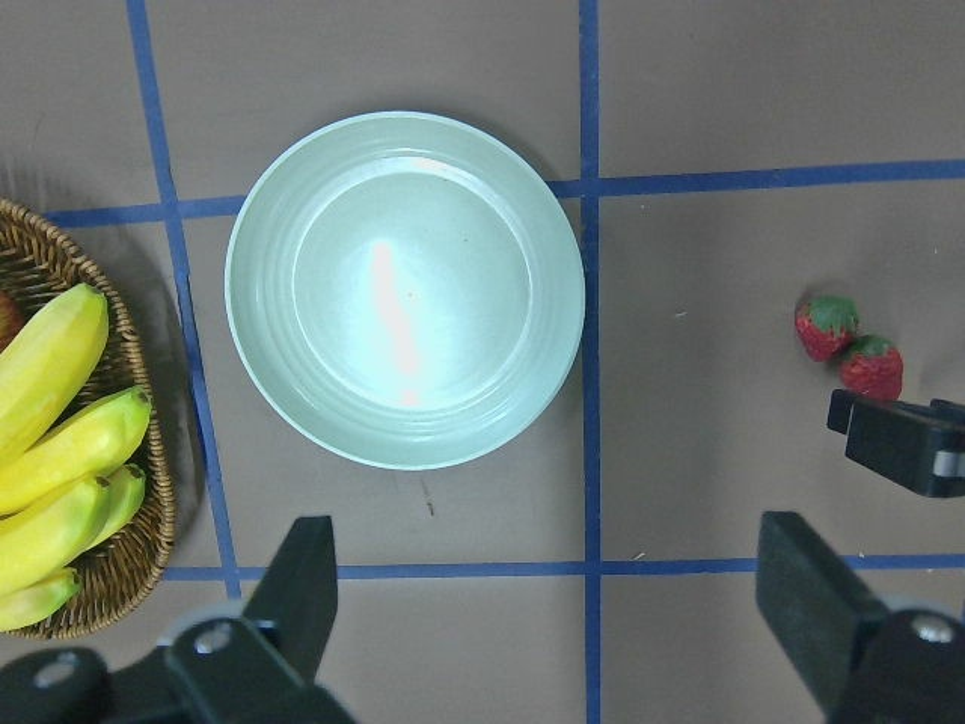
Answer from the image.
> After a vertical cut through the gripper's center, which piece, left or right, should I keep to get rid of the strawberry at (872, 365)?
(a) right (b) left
(b)
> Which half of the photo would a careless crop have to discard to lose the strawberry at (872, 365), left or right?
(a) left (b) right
(b)
